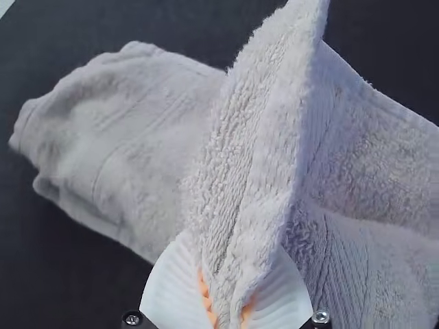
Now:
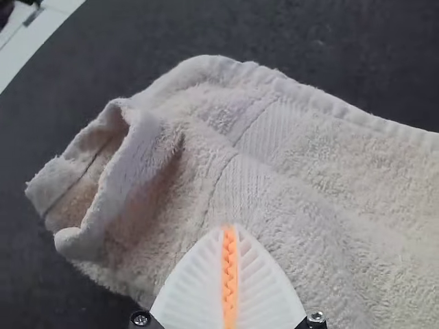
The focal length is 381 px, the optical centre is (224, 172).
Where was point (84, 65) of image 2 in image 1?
[20, 52]
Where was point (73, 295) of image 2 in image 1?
[25, 224]
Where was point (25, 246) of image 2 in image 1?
out of view
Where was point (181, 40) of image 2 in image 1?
[91, 25]
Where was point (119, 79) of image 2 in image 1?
[46, 60]
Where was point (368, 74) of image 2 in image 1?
[222, 36]
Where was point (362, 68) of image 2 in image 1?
[218, 32]
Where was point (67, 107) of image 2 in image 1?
[10, 87]
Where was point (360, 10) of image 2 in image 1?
out of view
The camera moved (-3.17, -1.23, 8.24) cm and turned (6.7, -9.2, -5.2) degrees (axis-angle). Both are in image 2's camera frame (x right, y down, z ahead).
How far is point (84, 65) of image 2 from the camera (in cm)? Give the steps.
Match in image 1: (20, 52)
Lens distortion: too large to triangulate
Estimated depth: about 31.9 cm
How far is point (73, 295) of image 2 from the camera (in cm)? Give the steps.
Match in image 1: (25, 224)
Lens distortion: too large to triangulate
Estimated depth: about 20.0 cm
